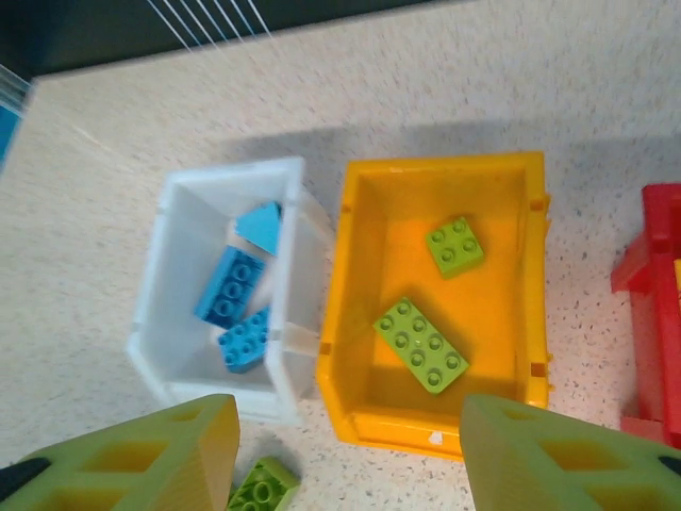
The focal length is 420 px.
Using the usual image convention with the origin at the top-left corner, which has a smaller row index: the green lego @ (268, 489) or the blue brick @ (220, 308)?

the blue brick

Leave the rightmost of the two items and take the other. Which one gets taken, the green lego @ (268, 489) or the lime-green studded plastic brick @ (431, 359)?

the green lego

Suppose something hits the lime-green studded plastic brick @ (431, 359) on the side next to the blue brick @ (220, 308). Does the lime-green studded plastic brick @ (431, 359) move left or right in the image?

right

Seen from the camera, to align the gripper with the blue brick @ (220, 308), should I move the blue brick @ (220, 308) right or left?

right

